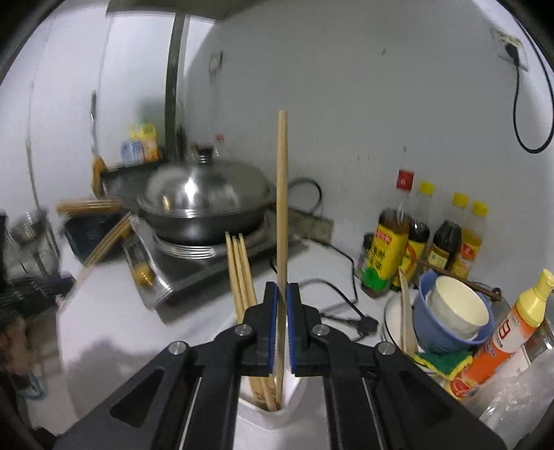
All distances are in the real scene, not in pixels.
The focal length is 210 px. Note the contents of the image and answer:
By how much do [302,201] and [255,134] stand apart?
28.6 centimetres

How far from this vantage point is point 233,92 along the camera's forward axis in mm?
657

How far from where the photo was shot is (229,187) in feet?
1.243

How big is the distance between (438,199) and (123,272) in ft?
2.522

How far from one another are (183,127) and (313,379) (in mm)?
1199

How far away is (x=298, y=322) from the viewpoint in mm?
91

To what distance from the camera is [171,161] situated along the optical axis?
959 mm

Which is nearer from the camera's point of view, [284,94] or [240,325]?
[240,325]

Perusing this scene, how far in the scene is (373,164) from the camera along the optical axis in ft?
1.464

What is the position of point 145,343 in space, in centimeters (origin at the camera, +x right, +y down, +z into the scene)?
(-23.1, 19.2, 27.3)

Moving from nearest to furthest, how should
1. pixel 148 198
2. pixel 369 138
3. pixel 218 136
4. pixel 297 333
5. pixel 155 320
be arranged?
pixel 297 333 → pixel 155 320 → pixel 148 198 → pixel 369 138 → pixel 218 136

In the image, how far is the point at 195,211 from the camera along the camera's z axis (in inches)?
13.40

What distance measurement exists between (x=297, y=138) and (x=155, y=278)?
49.7 centimetres

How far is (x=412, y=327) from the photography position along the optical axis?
0.900 feet

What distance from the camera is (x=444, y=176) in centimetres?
33.8

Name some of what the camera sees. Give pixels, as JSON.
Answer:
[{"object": "power cord", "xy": [344, 306]}, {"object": "basket", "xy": [269, 422]}]

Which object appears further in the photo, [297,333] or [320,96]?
[320,96]

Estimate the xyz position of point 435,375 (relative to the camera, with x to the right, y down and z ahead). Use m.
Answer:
(0.234, 0.216, 0.198)
